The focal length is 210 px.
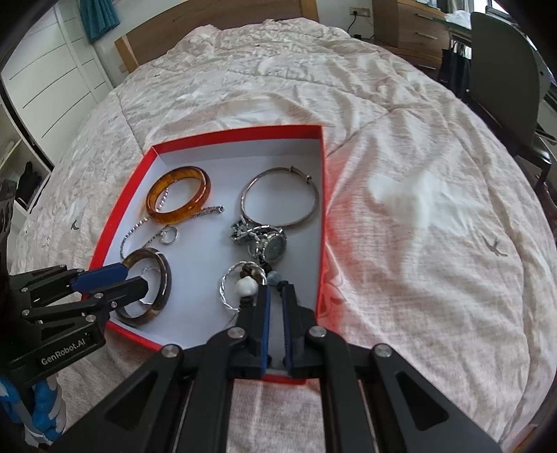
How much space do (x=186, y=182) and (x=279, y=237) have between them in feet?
0.445

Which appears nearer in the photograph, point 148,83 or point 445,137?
point 445,137

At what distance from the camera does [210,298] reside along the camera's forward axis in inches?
6.05

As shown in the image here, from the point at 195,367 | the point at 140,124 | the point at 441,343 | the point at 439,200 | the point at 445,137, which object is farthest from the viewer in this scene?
the point at 140,124

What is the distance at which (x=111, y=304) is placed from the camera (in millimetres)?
107

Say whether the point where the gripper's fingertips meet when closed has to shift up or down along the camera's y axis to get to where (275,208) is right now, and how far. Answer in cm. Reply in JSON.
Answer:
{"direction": "up", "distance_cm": 5.9}

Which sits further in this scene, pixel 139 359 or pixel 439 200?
pixel 439 200

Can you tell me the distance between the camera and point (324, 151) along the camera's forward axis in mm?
159

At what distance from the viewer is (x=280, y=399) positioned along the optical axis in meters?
0.105

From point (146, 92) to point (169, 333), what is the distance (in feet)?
2.853

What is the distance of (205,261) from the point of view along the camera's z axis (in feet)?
0.557

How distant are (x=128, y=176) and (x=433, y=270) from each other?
377mm

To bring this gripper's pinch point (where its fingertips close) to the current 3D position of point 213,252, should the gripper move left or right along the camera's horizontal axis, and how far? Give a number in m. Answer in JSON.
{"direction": "left", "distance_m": 0.053}

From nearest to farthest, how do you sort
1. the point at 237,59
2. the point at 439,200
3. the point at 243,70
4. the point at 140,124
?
the point at 439,200, the point at 140,124, the point at 243,70, the point at 237,59

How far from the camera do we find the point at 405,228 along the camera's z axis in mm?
137

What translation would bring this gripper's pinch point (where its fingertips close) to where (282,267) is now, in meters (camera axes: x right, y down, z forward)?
(0.004, -0.013, 0.025)

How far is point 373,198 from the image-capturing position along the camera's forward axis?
15.8 centimetres

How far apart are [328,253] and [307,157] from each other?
0.104 metres

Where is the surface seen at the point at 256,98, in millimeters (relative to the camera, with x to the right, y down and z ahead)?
(-28, -203, 271)

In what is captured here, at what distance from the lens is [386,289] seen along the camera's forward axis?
0.124 metres

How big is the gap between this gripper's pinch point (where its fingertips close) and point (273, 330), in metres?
0.028

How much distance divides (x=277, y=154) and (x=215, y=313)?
6.43 inches

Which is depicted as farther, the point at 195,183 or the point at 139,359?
the point at 195,183

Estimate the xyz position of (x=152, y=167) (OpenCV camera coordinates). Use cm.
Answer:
(-15.3, -8.3, 22.4)

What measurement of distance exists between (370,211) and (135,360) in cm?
22.2

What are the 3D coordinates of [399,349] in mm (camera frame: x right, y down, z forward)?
(77, 71, 102)

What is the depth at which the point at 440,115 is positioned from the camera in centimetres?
19.0
